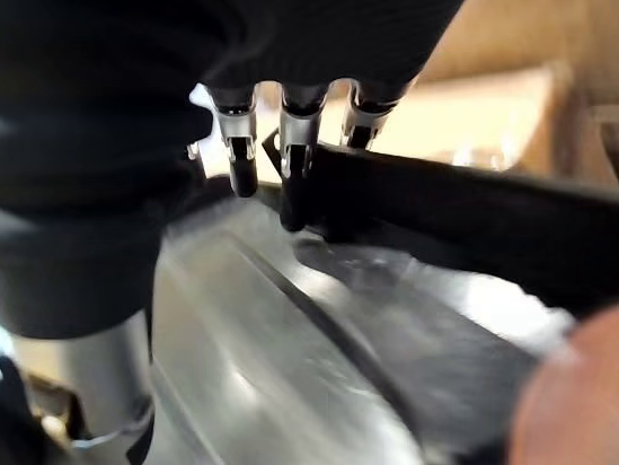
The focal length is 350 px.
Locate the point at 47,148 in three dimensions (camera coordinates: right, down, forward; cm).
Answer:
(-3.1, -1.0, 4.1)

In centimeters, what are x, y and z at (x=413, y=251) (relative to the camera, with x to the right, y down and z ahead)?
(3.8, 0.7, 13.7)

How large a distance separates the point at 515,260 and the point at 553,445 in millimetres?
51

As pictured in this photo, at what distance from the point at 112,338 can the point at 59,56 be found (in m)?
0.04

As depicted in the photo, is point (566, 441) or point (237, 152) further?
point (237, 152)

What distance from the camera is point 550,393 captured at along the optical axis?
0.10 metres

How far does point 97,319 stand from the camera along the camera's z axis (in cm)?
5.6

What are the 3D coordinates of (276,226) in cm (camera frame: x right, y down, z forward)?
(-1.7, -0.3, 18.5)

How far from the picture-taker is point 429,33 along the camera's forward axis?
0.08 m

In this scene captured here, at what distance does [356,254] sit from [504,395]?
73mm

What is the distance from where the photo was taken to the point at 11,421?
14.2 centimetres

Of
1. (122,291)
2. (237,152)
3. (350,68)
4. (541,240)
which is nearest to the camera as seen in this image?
(122,291)

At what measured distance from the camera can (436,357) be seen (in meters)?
0.12

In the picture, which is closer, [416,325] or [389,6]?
[389,6]

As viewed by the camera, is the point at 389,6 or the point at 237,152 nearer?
the point at 389,6

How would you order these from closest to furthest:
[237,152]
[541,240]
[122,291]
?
1. [122,291]
2. [541,240]
3. [237,152]

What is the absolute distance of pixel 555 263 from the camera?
0.11m

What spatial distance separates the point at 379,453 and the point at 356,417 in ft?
0.04

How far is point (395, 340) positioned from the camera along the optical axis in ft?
0.44

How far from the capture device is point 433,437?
0.342 feet

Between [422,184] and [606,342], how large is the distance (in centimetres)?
6.3

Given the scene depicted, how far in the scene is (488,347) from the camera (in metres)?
0.12

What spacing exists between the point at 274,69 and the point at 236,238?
0.12 m
